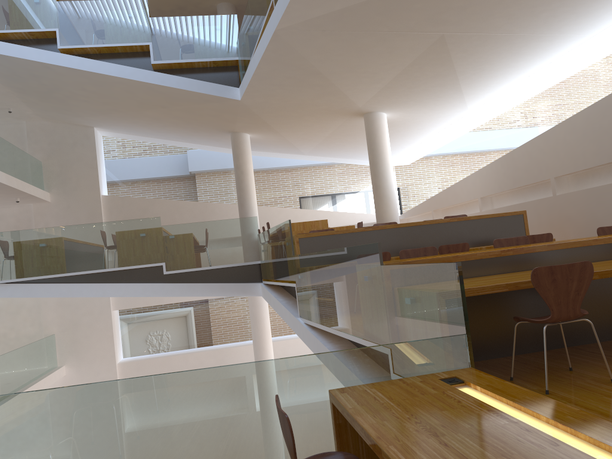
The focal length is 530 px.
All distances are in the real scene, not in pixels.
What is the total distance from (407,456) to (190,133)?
11618 mm

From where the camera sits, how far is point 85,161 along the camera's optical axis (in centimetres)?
1288

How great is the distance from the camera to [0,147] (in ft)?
33.6

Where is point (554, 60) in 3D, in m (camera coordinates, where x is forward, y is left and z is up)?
(7.41, -3.48, 2.36)

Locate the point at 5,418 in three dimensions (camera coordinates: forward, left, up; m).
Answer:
(2.54, 1.44, -0.91)

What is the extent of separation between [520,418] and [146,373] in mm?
12208

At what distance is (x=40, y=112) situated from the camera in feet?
39.6

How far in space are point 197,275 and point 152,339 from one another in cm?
489

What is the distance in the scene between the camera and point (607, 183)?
22.8ft

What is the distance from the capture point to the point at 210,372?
2.64m

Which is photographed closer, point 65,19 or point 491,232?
point 491,232

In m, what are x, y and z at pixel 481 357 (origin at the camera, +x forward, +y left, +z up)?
(3.87, -1.28, -0.94)

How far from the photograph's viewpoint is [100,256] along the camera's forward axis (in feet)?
28.4

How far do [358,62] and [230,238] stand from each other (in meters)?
3.61

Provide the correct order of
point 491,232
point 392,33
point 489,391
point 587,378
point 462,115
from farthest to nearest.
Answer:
point 462,115 → point 491,232 → point 392,33 → point 587,378 → point 489,391

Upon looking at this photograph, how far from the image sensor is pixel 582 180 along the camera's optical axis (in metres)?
7.41

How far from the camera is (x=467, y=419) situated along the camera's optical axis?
1941 millimetres

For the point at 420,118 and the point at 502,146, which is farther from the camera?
the point at 420,118

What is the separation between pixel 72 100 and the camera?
10770mm

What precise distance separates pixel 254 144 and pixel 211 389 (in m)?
10.9

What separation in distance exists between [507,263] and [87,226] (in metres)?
6.89

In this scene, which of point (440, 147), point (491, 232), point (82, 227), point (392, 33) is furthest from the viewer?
point (440, 147)

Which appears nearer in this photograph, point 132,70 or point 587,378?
point 587,378
